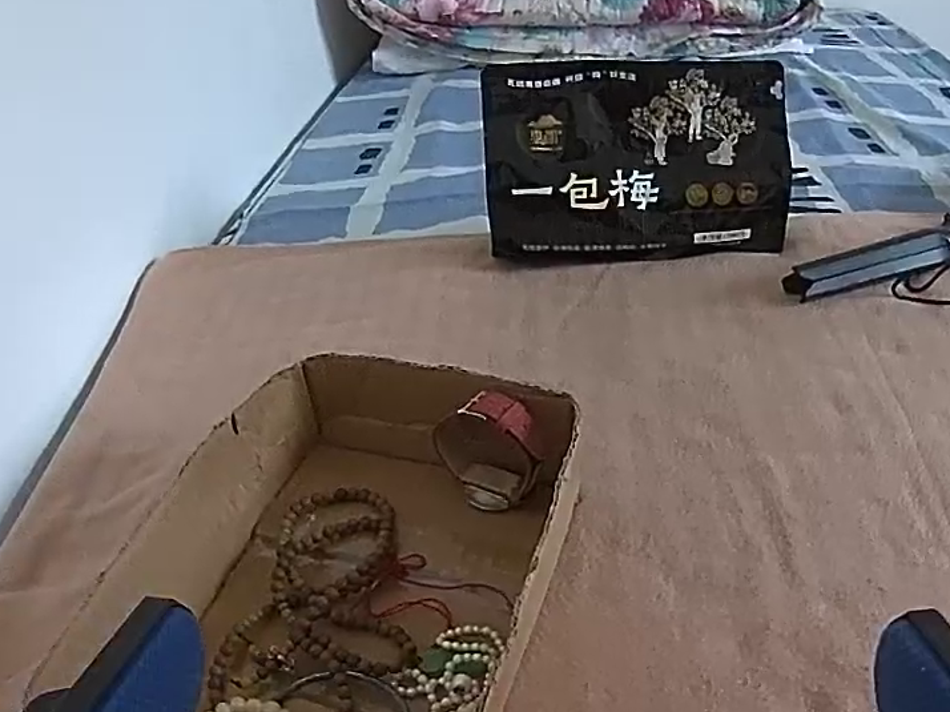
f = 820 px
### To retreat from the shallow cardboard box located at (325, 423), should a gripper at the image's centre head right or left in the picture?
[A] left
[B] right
[B] right

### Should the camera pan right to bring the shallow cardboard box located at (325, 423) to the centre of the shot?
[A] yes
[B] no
[B] no

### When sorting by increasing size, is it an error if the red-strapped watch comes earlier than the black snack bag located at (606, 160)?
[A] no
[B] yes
[A] no

